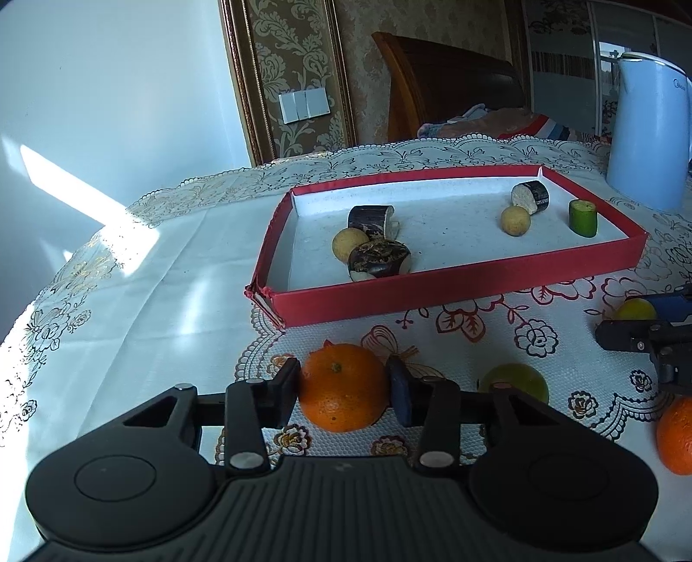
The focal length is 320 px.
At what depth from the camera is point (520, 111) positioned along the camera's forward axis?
1.47 m

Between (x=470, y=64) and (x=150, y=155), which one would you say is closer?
(x=150, y=155)

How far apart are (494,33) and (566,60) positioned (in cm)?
129.1

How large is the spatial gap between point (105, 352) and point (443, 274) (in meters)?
0.26

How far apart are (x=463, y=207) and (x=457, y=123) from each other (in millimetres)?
1037

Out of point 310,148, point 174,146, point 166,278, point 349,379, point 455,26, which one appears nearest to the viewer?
point 349,379

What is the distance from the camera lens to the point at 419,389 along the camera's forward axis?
103 millimetres

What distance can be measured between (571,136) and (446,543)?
2.25m

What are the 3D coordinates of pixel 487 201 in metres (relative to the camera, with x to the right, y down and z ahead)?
(0.161, -0.095, 0.323)

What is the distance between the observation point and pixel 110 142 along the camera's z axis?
1.868 feet

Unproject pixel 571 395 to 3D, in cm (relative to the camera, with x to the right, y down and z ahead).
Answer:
(12.2, 5.7, 13.3)

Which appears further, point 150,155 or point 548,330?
point 150,155

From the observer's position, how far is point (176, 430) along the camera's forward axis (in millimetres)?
67

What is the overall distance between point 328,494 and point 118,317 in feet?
0.92

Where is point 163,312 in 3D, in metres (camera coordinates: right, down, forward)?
(-0.149, 0.020, 0.241)

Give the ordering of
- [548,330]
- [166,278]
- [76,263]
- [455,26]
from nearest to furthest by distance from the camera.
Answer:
[548,330] → [166,278] → [76,263] → [455,26]

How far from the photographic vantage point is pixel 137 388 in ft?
0.58

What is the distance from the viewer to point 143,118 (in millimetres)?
602

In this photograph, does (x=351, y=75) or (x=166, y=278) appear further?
(x=351, y=75)

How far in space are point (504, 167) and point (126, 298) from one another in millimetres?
435

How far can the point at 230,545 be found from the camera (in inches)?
1.42

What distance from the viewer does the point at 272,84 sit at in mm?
739

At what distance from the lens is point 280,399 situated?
10.4cm
